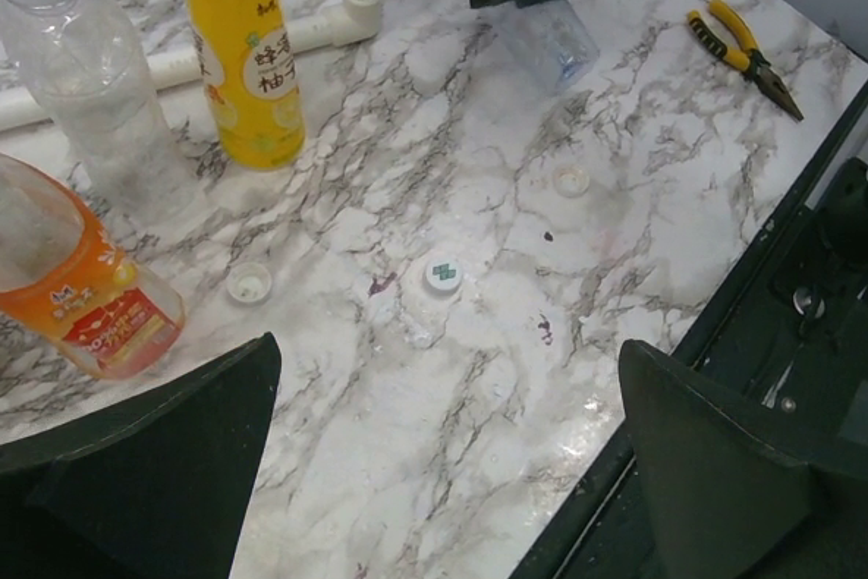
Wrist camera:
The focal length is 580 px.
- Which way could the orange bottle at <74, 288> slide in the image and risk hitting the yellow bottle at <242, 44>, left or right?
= right
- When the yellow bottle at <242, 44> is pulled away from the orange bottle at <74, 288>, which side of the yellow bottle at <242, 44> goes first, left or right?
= right
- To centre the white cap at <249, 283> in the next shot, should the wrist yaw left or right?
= left
